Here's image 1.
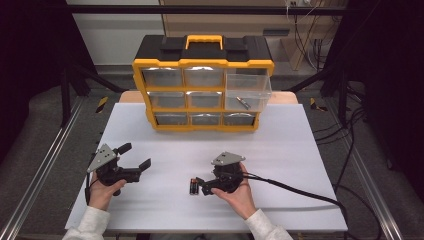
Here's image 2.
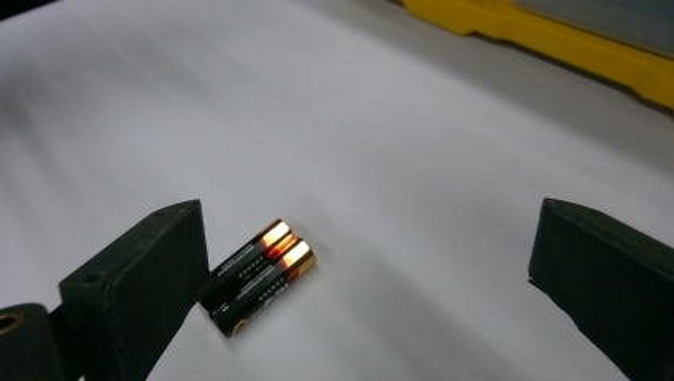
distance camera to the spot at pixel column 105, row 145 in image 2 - 21.6 cm
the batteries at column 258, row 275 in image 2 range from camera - 14.9 cm
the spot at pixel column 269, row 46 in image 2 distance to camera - 26.5 cm
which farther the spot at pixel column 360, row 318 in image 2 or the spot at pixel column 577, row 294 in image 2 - The spot at pixel column 360, row 318 in image 2
